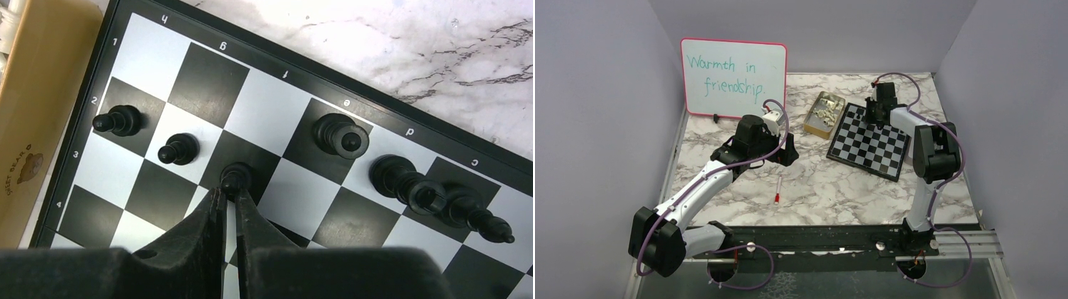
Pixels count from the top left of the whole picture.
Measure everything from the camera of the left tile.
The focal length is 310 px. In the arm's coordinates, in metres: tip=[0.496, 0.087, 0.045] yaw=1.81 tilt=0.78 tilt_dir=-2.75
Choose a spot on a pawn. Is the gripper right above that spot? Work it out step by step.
Pawn: at (235, 174)
Spot straight below the gripper: (233, 190)
Error right in the picture ~ 0.001 m
Error up in the picture ~ 0.009 m
Picture right, in the arm's axes = (cos(yaw), sin(yaw)) = (cos(1.81), sin(1.81)) = (-0.237, 0.972)
Picture up, in the arm's axes = (-sin(yaw), cos(yaw)) = (-0.972, -0.237)
Move = error right * picture right + error up * picture up = 0.001 * (-0.237, 0.972) + 0.009 * (-0.972, -0.237) = (-0.009, -0.001) m
Goal = tip + move = (0.496, 0.087) + (-0.009, -0.001) = (0.487, 0.086) m
Distance to move = sqrt((-0.009)**2 + (-0.001)**2) = 0.009 m
Lined up (within 0.02 m)? 0.009 < 0.02, so yes
